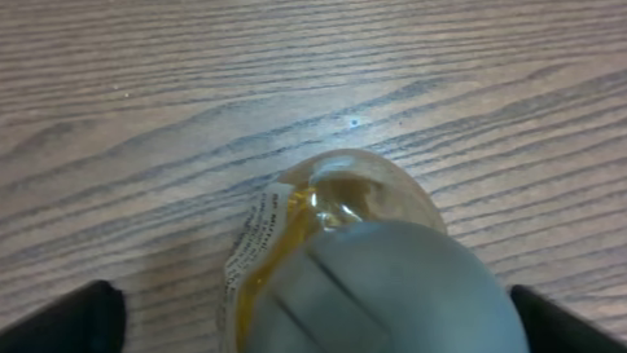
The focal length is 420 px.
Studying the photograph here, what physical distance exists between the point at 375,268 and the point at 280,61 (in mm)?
161

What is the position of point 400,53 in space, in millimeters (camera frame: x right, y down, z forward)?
(46, -65, 220)

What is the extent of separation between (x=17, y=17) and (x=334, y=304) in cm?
22.9

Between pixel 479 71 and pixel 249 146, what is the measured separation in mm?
128

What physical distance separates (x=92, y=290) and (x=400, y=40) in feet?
0.62

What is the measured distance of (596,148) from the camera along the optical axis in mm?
222

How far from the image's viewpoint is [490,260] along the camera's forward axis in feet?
0.69

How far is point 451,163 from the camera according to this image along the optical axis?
21.5cm

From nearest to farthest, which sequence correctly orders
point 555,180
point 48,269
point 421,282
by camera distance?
point 421,282, point 48,269, point 555,180

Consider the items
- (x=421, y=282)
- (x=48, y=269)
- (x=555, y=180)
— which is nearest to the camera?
(x=421, y=282)

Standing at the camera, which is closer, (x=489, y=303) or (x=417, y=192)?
(x=489, y=303)

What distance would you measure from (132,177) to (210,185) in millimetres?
37

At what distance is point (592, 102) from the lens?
22.5cm

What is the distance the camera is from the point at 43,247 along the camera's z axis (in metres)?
0.19

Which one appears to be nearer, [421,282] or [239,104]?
[421,282]

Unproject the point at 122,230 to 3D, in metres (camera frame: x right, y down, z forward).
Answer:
(-0.090, 0.025, 0.198)

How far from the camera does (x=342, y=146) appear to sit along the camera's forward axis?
8.33 inches

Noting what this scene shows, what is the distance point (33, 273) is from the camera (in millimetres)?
192

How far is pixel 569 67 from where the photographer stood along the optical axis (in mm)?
227

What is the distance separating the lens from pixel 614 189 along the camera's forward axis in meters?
0.22

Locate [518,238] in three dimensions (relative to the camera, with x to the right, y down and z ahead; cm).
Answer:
(10.3, 3.1, 21.2)

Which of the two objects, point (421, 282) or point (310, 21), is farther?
point (310, 21)

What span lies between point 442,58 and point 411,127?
1.66 inches
